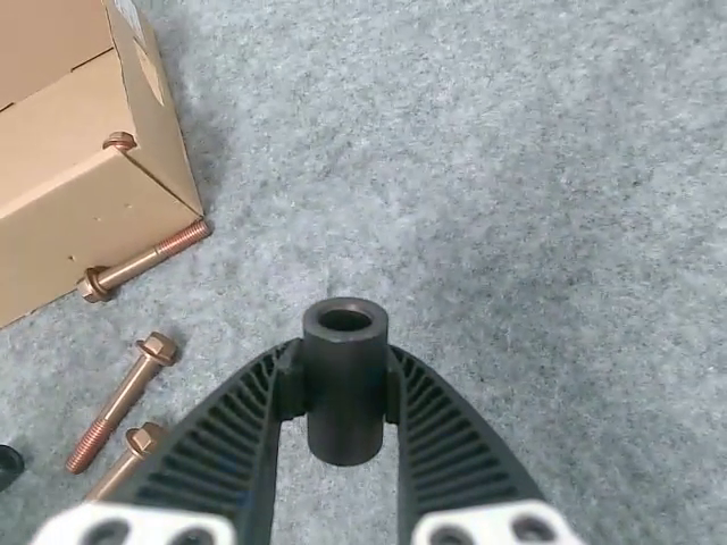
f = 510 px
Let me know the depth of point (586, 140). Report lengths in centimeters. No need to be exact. 25 cm
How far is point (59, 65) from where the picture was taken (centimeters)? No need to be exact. 37 cm
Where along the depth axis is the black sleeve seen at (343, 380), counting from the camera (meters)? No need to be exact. 0.11 m
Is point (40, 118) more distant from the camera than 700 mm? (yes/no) no
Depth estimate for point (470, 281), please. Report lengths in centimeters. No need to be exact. 23 cm
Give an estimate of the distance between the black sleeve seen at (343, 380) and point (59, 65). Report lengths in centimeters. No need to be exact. 37 cm
